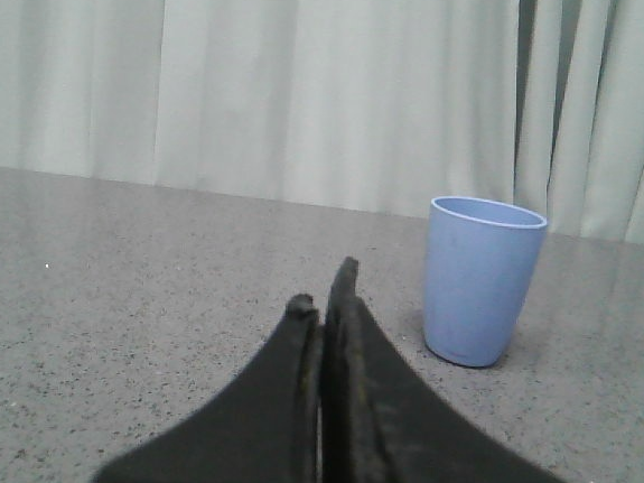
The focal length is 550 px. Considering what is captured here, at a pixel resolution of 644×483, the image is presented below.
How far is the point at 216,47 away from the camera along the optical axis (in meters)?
0.732

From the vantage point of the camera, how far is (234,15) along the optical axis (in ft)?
2.366

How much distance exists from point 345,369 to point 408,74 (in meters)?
0.708

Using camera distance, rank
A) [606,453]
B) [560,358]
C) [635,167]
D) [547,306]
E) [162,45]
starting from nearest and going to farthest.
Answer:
[606,453]
[560,358]
[547,306]
[162,45]
[635,167]

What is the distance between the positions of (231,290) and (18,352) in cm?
16.5

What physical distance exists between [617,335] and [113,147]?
0.655 m

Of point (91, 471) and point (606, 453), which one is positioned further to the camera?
point (606, 453)

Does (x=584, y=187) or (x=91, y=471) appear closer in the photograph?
(x=91, y=471)

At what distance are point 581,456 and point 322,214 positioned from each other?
494 millimetres

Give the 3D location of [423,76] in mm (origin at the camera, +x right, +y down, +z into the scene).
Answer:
(141, -227, 744)

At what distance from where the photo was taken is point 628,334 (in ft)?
1.571

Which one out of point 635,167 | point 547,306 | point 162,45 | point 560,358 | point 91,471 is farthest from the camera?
point 635,167

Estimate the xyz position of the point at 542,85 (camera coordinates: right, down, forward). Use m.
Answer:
(0.305, -0.215, 0.748)

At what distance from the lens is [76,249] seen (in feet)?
1.684

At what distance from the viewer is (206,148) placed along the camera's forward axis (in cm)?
77.3

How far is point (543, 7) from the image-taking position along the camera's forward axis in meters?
0.717

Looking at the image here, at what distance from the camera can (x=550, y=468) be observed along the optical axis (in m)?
0.291

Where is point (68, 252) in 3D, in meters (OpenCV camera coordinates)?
(-0.228, 0.010, 0.504)

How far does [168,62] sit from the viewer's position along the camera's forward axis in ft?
2.410

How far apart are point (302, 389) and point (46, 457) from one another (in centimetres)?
22.3

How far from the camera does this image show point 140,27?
2.366 feet

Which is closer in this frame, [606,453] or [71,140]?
[606,453]

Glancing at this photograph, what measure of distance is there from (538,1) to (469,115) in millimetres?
171
